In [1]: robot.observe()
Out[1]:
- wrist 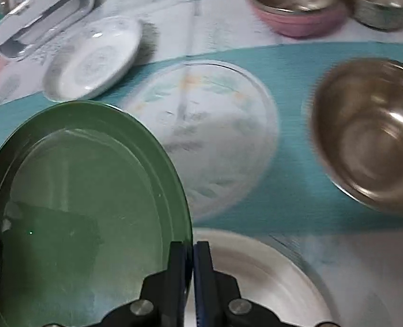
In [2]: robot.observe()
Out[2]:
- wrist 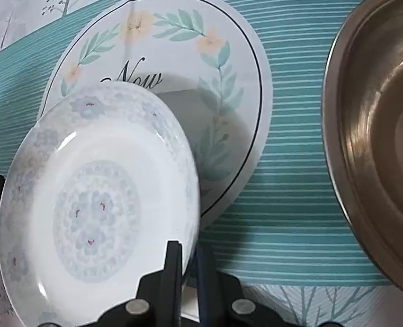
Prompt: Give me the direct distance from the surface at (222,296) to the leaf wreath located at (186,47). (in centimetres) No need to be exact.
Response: Approximately 16 cm.

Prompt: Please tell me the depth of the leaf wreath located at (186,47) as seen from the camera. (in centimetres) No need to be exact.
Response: It's 19 cm away.

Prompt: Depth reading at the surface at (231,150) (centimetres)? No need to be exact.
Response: The depth is 17 cm.

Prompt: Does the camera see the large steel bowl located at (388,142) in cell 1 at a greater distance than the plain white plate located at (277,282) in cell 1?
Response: yes

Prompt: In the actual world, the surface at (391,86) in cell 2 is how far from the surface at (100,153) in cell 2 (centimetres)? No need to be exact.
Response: Straight line: 18 cm.

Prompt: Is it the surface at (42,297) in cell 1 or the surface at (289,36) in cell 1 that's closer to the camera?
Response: I'd say the surface at (42,297) in cell 1.

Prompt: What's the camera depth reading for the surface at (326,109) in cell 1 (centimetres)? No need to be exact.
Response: 24 cm from the camera.

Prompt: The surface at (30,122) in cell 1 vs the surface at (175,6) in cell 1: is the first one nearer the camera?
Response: yes

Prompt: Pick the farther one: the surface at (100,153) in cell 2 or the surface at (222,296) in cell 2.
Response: Probably the surface at (100,153) in cell 2.

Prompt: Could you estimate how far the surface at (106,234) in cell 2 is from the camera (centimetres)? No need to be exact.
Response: 17 cm, roughly.

